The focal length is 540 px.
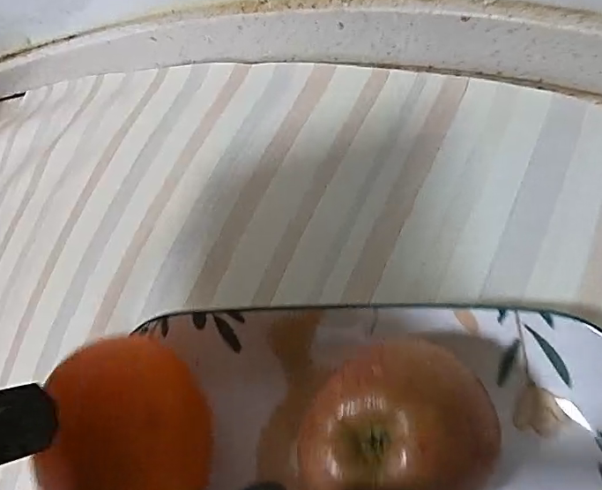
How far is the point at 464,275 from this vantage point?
8.68 inches

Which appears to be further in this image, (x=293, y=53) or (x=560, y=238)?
(x=293, y=53)

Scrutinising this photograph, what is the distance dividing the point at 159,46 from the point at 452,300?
284 mm

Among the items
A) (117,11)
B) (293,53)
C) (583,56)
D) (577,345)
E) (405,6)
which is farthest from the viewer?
(117,11)

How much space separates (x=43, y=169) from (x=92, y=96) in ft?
0.227

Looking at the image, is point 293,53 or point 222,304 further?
point 293,53

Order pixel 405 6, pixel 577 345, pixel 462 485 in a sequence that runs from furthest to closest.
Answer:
pixel 405 6 → pixel 577 345 → pixel 462 485

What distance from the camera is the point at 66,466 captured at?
6.42 inches

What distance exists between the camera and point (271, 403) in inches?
8.60

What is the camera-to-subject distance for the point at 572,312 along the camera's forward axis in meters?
0.195

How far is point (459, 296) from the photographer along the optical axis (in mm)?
217

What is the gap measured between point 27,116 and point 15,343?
9.56 inches

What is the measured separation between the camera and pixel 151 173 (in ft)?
1.103

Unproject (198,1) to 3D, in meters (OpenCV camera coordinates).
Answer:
(-0.075, -0.161, 0.331)

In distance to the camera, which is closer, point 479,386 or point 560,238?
point 479,386

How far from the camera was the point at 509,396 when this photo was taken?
0.588ft

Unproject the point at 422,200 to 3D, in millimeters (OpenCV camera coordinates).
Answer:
(54, -21, 246)

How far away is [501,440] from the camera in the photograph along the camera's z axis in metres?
0.175

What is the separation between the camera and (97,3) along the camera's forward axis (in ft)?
1.202

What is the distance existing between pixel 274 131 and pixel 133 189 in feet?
0.322

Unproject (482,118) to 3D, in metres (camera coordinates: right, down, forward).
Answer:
(0.085, -0.066, 0.256)

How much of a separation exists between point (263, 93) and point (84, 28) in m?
0.198

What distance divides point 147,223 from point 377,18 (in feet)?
0.550
